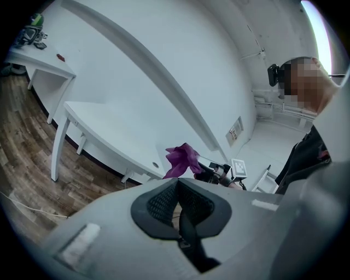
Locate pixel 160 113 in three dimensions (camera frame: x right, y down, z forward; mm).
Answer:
(-188, -278, 968)

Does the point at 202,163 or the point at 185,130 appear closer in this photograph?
the point at 202,163

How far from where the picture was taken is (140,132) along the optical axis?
0.942 metres

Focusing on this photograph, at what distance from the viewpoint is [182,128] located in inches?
44.60

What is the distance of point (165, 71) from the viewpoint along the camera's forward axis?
740 mm

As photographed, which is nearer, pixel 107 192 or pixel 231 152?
pixel 107 192

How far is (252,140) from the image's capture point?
1.701 m

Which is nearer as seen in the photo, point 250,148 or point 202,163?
point 202,163

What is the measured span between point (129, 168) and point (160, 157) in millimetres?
684

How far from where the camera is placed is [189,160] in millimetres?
237

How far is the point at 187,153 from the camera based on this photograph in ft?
0.763

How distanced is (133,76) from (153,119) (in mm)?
543

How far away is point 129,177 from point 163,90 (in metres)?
1.270

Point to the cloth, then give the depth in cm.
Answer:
(182, 159), 25.9 cm

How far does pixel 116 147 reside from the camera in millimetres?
394

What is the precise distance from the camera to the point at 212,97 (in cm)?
100.8

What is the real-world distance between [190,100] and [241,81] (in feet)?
4.214

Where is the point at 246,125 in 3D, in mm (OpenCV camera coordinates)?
(1636, -257, 1584)
